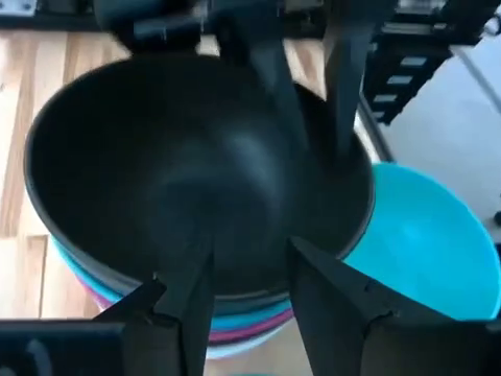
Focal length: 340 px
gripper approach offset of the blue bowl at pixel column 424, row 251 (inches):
7
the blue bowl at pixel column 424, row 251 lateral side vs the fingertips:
right
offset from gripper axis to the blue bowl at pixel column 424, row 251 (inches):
right by 7, down by 4
